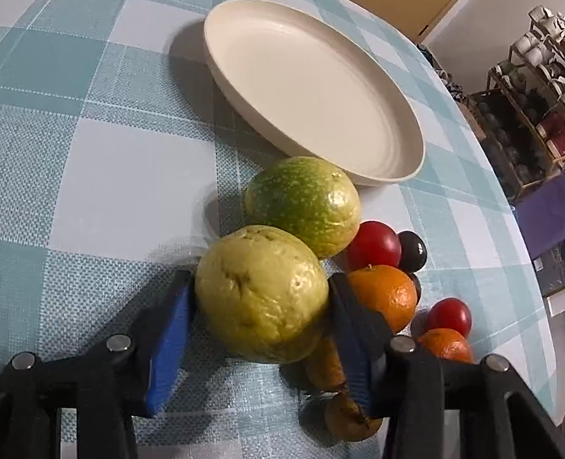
Q: Which sits in front relative to the camera, pixel (101, 243) or the plate located at (399, 166)?
A: pixel (101, 243)
Q: Relative to the camera, is pixel (275, 190) nearer than pixel (399, 44)?
A: yes
Q: In terms of distance from the camera, does pixel (222, 11) exceed pixel (328, 284)?
A: yes
